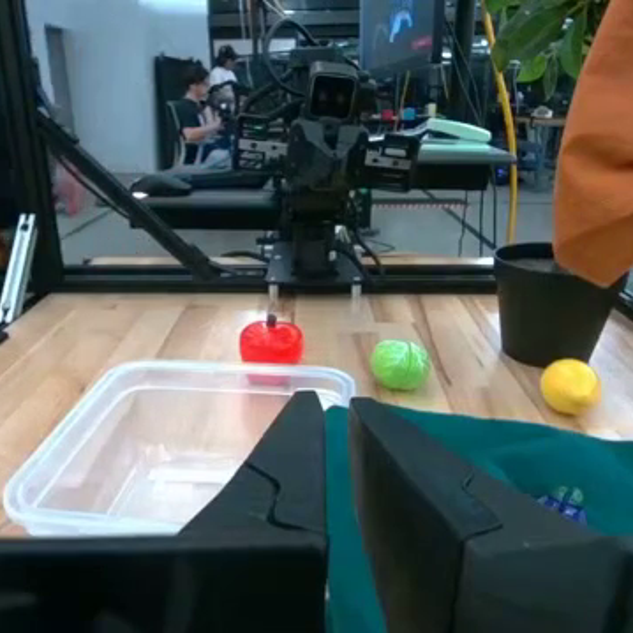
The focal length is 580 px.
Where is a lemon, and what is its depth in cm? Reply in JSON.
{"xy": [568, 381], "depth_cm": 45.3}
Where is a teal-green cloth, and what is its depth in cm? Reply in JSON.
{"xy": [632, 475], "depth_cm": 37.8}
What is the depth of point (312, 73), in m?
0.57
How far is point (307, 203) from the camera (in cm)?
72.3
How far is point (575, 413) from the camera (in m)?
0.46
